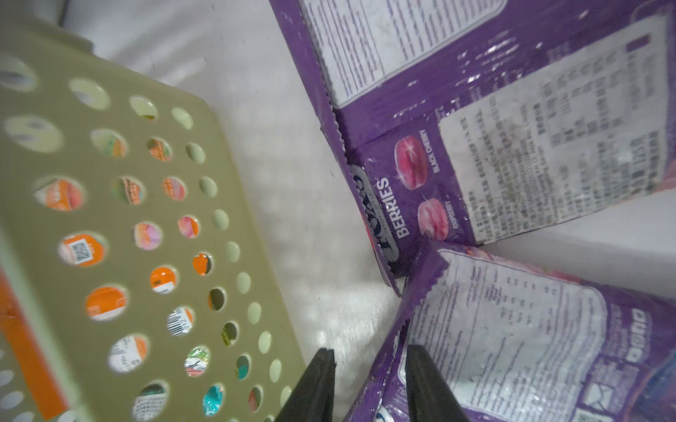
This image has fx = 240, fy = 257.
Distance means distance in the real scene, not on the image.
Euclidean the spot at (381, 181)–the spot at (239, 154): 3.2 in
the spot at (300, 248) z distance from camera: 5.1 in
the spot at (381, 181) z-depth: 4.0 in
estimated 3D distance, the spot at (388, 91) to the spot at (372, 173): 1.2 in
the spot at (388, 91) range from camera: 3.6 in
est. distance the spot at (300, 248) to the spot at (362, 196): 1.8 in
